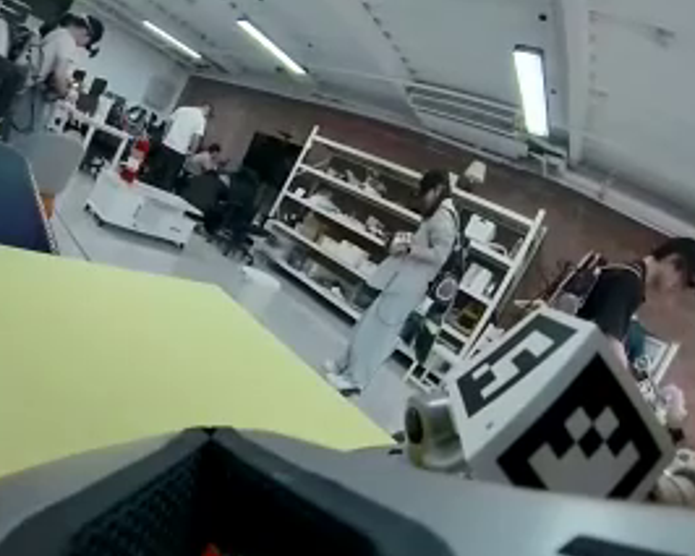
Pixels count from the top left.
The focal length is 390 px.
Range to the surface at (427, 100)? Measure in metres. approximately 4.39 meters
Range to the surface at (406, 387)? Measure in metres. approximately 3.73 meters
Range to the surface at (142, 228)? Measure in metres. approximately 3.15 meters
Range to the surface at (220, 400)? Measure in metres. approximately 0.36 meters
